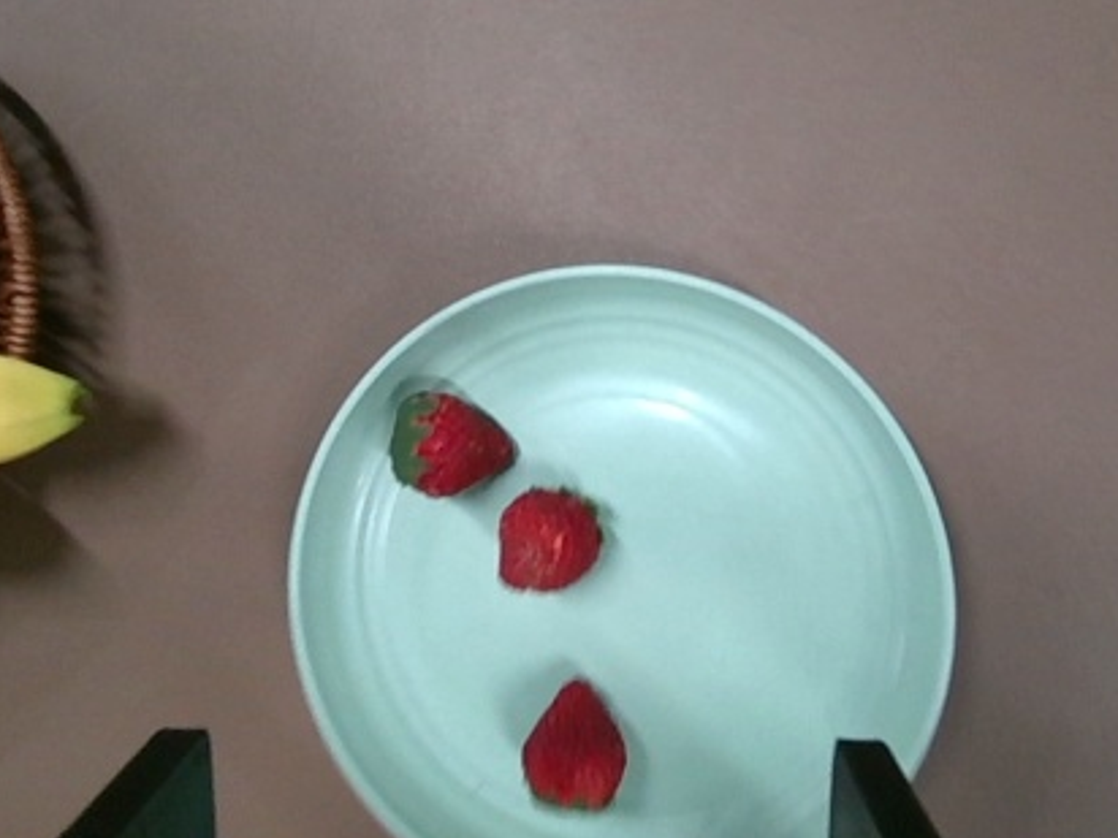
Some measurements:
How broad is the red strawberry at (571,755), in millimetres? 29 mm
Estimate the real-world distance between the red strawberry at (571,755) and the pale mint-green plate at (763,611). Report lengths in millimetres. 72 mm
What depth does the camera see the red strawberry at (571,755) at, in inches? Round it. 12 in
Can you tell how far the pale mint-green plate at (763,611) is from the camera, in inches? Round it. 13 in
